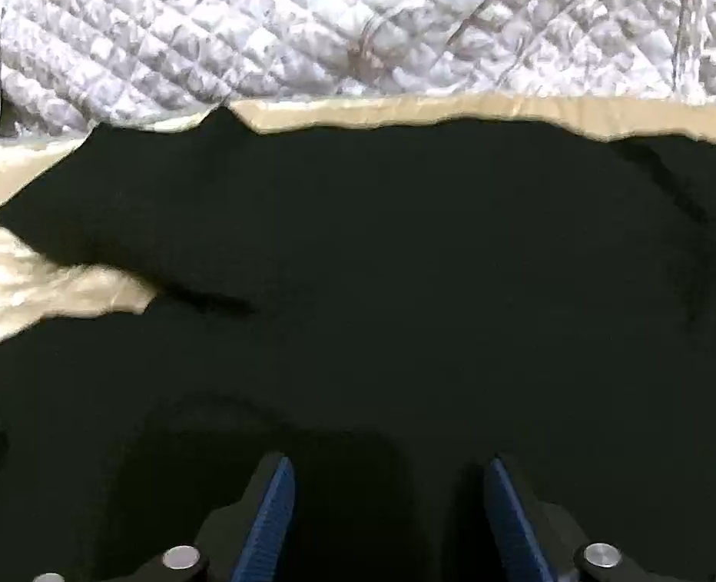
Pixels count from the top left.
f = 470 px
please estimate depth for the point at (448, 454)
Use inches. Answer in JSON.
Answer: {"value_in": 5.3}
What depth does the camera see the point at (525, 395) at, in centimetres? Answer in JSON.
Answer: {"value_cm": 14.2}
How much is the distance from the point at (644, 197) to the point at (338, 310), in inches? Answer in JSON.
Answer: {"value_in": 6.3}
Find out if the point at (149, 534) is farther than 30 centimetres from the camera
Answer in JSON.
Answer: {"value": false}
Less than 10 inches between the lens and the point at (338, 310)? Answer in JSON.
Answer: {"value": true}
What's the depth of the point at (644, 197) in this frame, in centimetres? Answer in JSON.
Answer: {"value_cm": 20.1}
